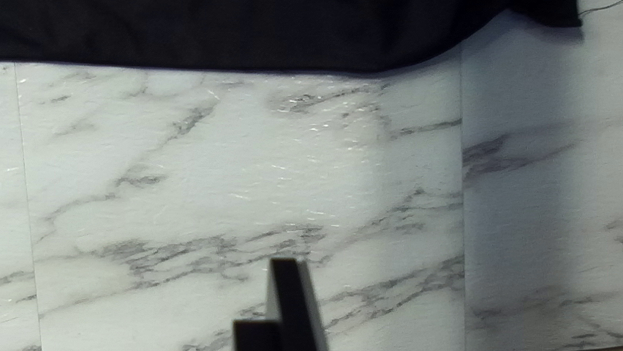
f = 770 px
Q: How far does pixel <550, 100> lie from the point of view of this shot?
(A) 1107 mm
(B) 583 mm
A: B
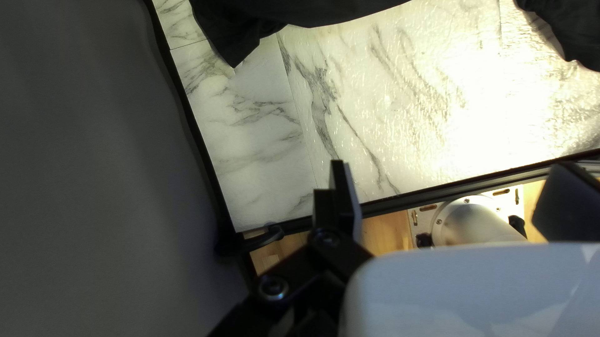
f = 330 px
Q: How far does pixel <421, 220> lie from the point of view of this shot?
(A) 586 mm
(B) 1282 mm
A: A
